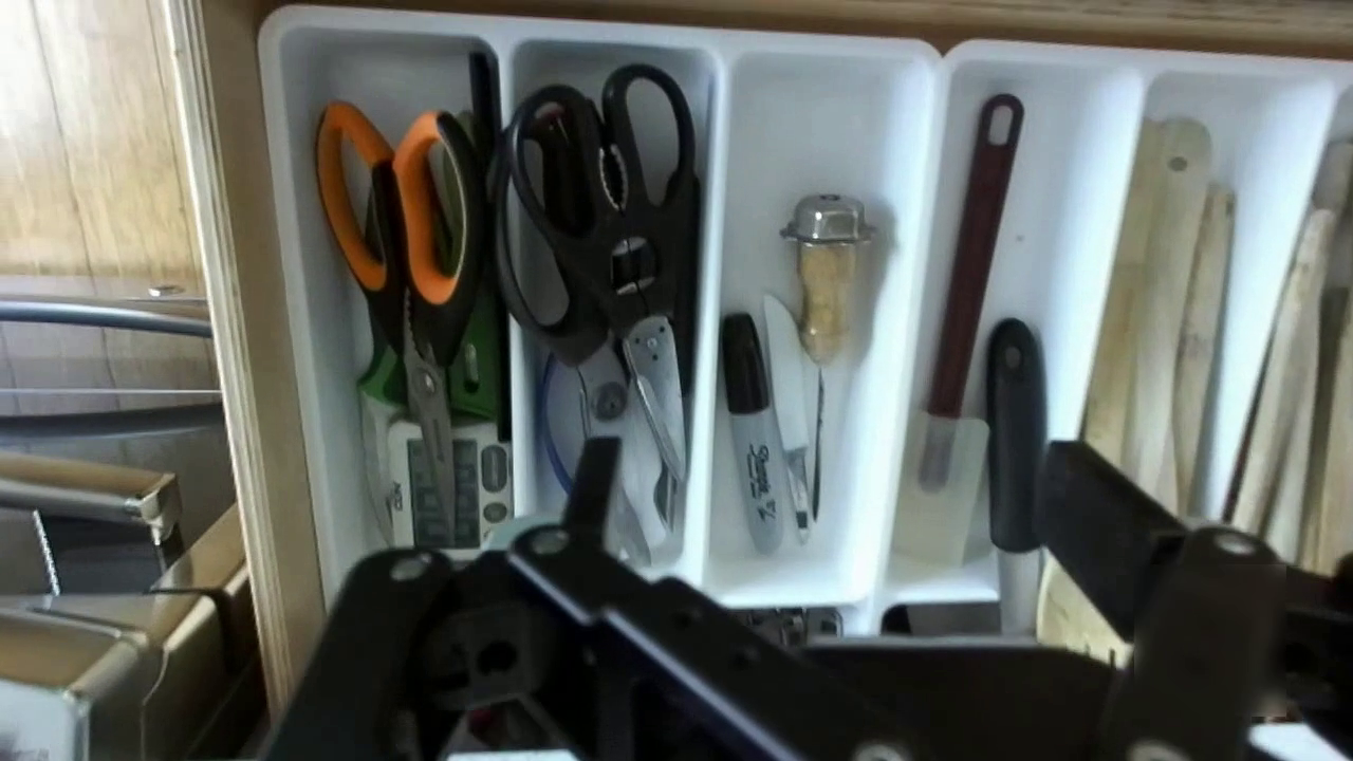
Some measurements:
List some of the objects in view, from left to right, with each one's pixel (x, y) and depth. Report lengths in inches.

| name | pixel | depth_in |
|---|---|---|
| orange-handled scissors | [418, 264] | 13.1 |
| white digital timer | [482, 462] | 15.6 |
| black kitchen scissors | [625, 260] | 14.0 |
| black marker | [758, 449] | 16.2 |
| white plastic drawer organizer | [779, 118] | 14.8 |
| white knife | [786, 355] | 16.1 |
| black-handled utensil | [1016, 383] | 16.2 |
| wooden utensil | [1107, 405] | 15.8 |
| wooden utensil | [1184, 158] | 15.4 |
| wooden utensil | [1197, 346] | 16.0 |
| wooden utensil | [1273, 421] | 15.5 |
| wooden utensil | [1282, 532] | 16.3 |

